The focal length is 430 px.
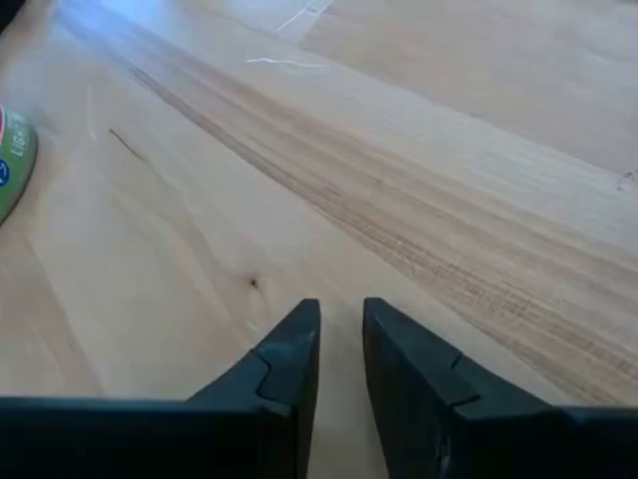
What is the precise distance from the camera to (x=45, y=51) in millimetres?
266

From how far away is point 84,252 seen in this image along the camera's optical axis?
0.171 metres

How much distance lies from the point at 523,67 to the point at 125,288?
142 mm

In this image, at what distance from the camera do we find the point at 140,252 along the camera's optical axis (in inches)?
6.09

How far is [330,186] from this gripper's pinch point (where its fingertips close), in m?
0.039

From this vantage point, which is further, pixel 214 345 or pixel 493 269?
pixel 214 345

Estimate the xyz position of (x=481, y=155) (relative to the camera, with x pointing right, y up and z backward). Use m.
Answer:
(0.040, 0.021, -0.107)

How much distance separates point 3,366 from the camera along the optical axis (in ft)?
0.558

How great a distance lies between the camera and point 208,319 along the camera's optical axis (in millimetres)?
129

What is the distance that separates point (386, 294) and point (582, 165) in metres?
0.052

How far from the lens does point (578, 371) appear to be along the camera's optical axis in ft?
0.270

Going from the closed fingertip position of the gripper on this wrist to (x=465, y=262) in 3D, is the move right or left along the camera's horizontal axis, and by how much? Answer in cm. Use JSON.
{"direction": "right", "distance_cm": 2.8}

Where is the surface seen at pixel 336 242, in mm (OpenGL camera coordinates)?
(5, -1, -118)

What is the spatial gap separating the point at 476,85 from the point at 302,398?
93mm

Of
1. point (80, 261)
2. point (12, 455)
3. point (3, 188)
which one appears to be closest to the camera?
point (12, 455)

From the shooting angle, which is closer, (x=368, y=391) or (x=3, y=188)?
(x=368, y=391)

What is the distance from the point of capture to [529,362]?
87mm

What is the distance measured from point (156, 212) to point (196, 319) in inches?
1.97

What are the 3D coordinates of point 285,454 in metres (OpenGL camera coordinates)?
(-0.003, -0.022, -0.043)

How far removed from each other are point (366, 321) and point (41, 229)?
16.9 centimetres

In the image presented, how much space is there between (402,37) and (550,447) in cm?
12.4

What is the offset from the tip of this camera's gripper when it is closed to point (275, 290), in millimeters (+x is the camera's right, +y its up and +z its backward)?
(-18, 6, -12)

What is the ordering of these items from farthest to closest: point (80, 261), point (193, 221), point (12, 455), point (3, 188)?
point (3, 188)
point (80, 261)
point (193, 221)
point (12, 455)

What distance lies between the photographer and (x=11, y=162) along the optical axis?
0.664 ft

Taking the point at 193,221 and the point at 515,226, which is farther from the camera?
the point at 193,221

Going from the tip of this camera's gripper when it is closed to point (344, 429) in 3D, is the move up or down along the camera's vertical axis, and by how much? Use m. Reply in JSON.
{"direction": "down", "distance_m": 0.023}

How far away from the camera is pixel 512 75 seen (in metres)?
0.111
